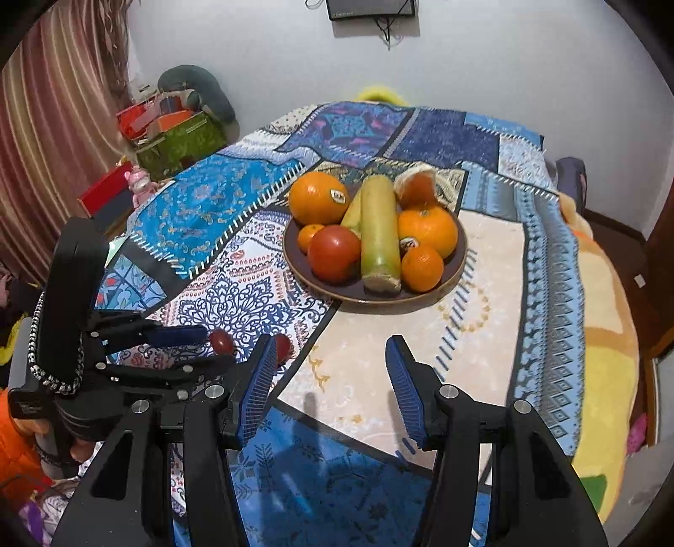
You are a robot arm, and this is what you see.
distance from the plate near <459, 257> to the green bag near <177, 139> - 1.528 m
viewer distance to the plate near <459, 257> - 0.228 m
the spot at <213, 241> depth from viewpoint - 0.323 m
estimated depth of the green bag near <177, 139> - 1.127 m
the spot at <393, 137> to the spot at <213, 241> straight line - 0.393 m
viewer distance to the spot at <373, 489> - 0.128 m
